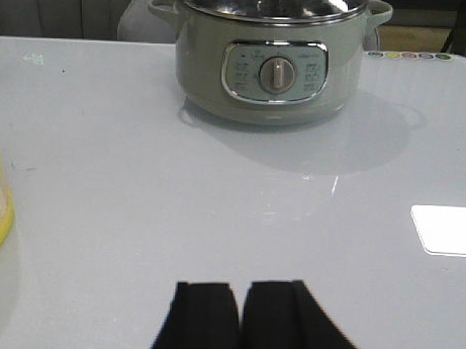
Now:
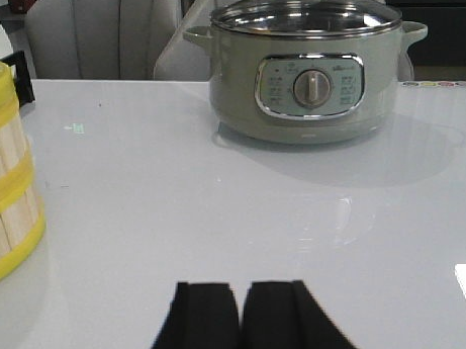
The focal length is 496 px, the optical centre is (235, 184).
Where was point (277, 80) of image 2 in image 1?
[243, 65]
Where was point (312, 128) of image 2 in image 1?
[277, 112]
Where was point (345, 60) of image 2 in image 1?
[310, 48]
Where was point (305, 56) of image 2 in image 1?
[272, 43]
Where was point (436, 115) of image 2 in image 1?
[396, 92]
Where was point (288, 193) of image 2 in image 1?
[252, 179]
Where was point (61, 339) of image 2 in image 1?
[35, 337]
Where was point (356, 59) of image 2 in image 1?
[320, 46]
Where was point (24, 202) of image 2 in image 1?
out of view
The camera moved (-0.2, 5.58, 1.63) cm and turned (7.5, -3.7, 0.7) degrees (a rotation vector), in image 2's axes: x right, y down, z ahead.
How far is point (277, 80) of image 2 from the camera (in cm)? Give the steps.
Match in image 1: (243, 65)
Lens distortion: small
With the camera's turn undone = (243, 65) rotated by (-7.5, 3.7, -0.7) degrees = (274, 131)
Parallax in y = 131 − 80 = 51 px
Pixels from centre = 131 − 184 = -53 px
Depth = (focal length × move down − pixels from centre × move ahead) ÷ parallax = (496 × 5.58 − (-53) × 1.63) ÷ 51 = (2767.68 − (-86.39)) ÷ 51 = 2854.07 ÷ 51 = 56.0 cm
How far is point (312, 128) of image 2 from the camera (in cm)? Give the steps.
Match in image 1: (277, 112)
Lens distortion: small
With the camera's turn undone = (277, 112) rotated by (-7.5, 3.7, -0.7) degrees = (308, 176)
Parallax in y = 176 − 128 = 48 px
Pixels from centre = 176 − 184 = -8 px
Depth = (focal length × move down − pixels from centre × move ahead) ÷ parallax = (496 × 5.58 − (-8) × 1.63) ÷ 48 = (2767.68 − (-13.04)) ÷ 48 = 2780.72 ÷ 48 = 57.9 cm
